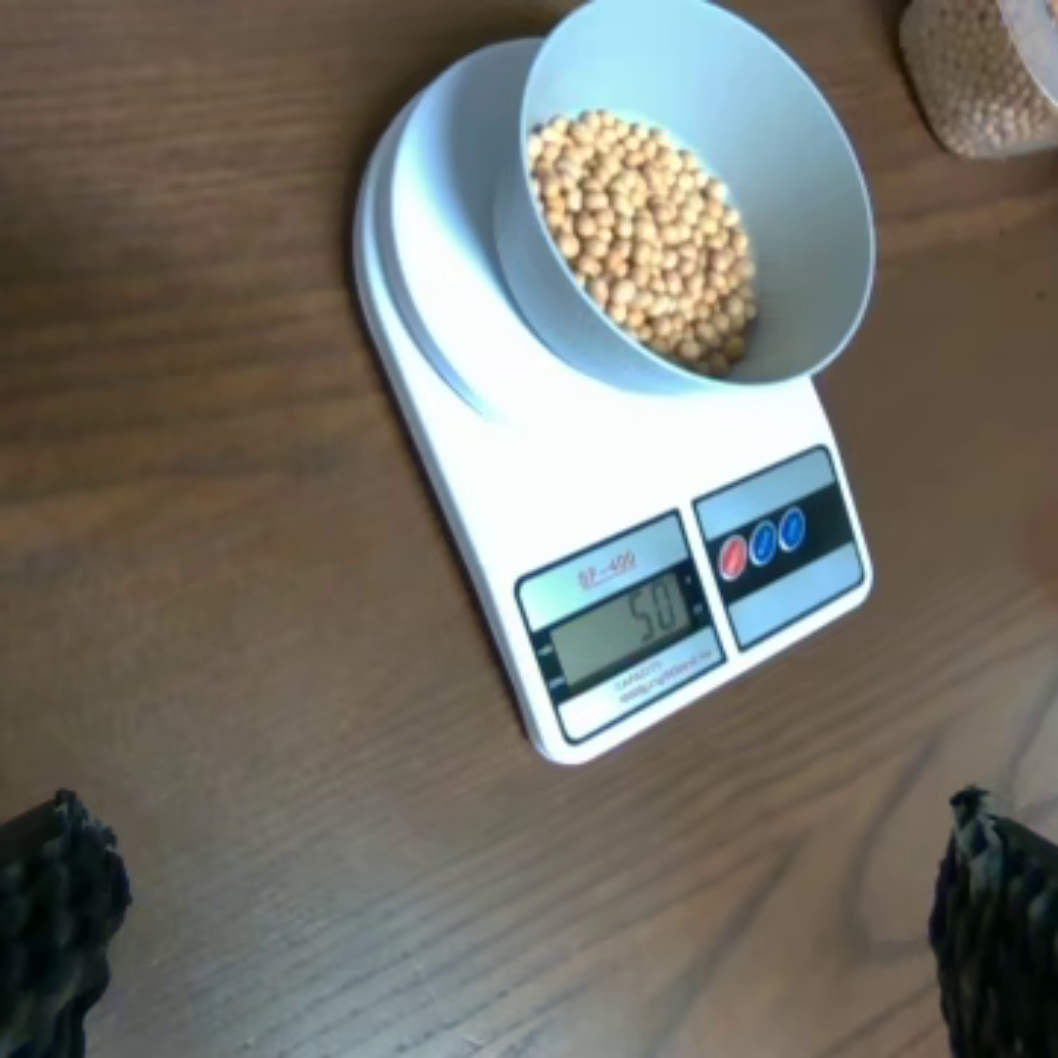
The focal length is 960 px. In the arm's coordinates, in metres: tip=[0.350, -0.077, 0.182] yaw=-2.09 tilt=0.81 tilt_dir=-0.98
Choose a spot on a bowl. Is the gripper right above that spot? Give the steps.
Bowl: pixel (668, 63)
Spot straight below the gripper: (228, 802)
Error right in the picture: about 0.101 m
Error up in the picture: about 0.225 m
Picture right, in the arm's axes = (cos(yaw), sin(yaw)) = (cos(-2.09), sin(-2.09)) = (-0.496, -0.868)
Picture up, in the arm's axes = (-sin(yaw), cos(yaw)) = (0.868, -0.496)
Move = error right * picture right + error up * picture up = 0.101 * (-0.496, -0.868) + 0.225 * (0.868, -0.496) = (0.145, -0.199) m
New position = tip + move = (0.350, -0.077) + (0.145, -0.199) = (0.495, -0.276) m
Distance to move = sqrt(0.145^2 + (-0.199)^2) = 0.246 m
Lined up (within 0.02 m)? 0.246 >= 0.02, so no
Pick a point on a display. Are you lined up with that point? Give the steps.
Display: pixel (642, 618)
Spot straight below the gripper: (228, 802)
Error right in the picture: about 0.122 m
Error up in the picture: about 0.059 m
Picture right, in the arm's axes = (cos(yaw), sin(yaw)) = (cos(-2.09), sin(-2.09)) = (-0.496, -0.868)
Picture up, in the arm's axes = (-sin(yaw), cos(yaw)) = (0.868, -0.496)
Move = error right * picture right + error up * picture up = 0.122 * (-0.496, -0.868) + 0.059 * (0.868, -0.496) = (-0.009, -0.135) m
New position = tip + move = (0.350, -0.077) + (-0.009, -0.135) = (0.341, -0.212) m
Distance to move = sqrt((-0.009)^2 + (-0.135)^2) = 0.135 m
Lined up (within 0.02 m)? 0.135 >= 0.02, so no
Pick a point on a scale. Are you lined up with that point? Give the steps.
Scale: pixel (650, 512)
Spot straight below the gripper: (228, 802)
Error right in the picture: about 0.123 m
Error up in the picture: about 0.093 m
Picture right, in the arm's axes = (cos(yaw), sin(yaw)) = (cos(-2.09), sin(-2.09)) = (-0.496, -0.868)
Picture up, in the arm's axes = (-sin(yaw), cos(yaw)) = (0.868, -0.496)
Move = error right * picture right + error up * picture up = 0.123 * (-0.496, -0.868) + 0.093 * (0.868, -0.496) = (0.020, -0.153) m
New position = tip + move = (0.350, -0.077) + (0.020, -0.153) = (0.370, -0.230) m
Distance to move = sqrt(0.020^2 + (-0.153)^2) = 0.154 m
Lined up (within 0.02 m)? 0.154 >= 0.02, so no
